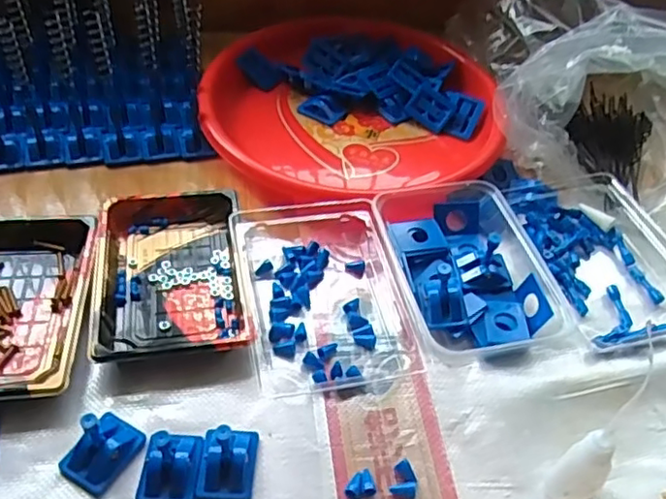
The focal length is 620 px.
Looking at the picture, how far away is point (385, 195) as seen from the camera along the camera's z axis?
0.527 metres

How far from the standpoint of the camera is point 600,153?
0.617 m

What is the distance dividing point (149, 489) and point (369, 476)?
134 mm

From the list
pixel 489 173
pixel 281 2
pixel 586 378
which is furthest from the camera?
pixel 281 2

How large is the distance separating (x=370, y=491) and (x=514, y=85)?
16.10 inches

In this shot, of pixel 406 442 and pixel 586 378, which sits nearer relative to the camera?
pixel 406 442

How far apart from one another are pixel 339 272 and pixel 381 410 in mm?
129

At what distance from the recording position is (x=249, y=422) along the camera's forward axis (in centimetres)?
41.3

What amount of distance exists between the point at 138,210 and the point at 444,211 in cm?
26.1

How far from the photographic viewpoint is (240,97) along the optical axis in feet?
2.173

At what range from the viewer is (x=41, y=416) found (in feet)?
1.363

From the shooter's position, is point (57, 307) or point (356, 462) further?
point (57, 307)

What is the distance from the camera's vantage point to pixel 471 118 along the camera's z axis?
2.113 ft

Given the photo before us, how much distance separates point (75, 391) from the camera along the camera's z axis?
43.0cm

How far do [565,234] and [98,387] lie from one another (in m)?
0.399

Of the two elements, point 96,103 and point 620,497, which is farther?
point 96,103

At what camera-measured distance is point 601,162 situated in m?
0.605

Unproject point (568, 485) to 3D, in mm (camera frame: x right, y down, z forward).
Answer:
(143, 144, 377)

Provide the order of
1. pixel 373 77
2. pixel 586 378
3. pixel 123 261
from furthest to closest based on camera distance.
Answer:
pixel 373 77, pixel 123 261, pixel 586 378

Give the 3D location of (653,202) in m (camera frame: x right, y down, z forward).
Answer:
(0.298, -0.043, 0.578)

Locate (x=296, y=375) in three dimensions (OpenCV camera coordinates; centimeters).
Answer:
(-2.6, 8.9, 44.1)

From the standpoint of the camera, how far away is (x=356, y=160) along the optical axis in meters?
0.612

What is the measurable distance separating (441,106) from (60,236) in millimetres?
386
